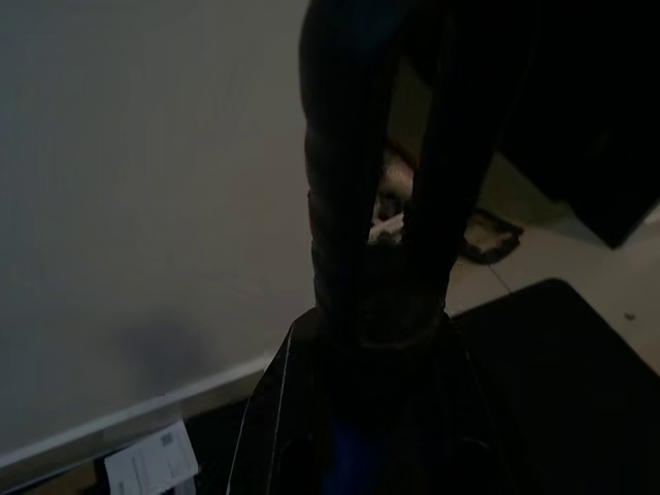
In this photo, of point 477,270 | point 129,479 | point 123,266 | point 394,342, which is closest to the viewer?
point 394,342

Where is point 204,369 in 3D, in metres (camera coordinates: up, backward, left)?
(-0.202, -0.667, 0.199)

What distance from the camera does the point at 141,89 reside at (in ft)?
1.076

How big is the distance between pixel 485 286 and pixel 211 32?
0.812m

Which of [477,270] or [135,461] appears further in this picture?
[477,270]

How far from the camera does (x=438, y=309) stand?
0.069m

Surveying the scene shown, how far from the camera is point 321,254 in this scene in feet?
0.204

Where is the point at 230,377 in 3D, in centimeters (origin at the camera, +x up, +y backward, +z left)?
(-22.6, -70.1, 16.6)

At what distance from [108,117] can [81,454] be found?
0.599m

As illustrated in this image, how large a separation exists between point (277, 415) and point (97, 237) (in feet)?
1.361

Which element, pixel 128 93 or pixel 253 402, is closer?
pixel 253 402

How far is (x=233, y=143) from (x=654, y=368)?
0.935 metres

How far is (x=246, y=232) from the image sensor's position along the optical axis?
0.492 meters

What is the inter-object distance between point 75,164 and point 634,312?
107.8 cm

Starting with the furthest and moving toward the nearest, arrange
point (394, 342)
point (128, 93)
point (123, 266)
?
point (123, 266)
point (128, 93)
point (394, 342)

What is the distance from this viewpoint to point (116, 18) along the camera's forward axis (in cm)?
28.6

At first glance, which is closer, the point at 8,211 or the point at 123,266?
the point at 8,211

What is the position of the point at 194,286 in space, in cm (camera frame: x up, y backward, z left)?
(-5.2, -51.8, 16.8)

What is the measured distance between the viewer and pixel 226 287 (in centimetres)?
54.4

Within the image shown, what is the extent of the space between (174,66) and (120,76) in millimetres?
41

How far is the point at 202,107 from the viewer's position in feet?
1.180

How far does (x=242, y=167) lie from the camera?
0.422m

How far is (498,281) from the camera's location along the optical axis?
95.3 cm
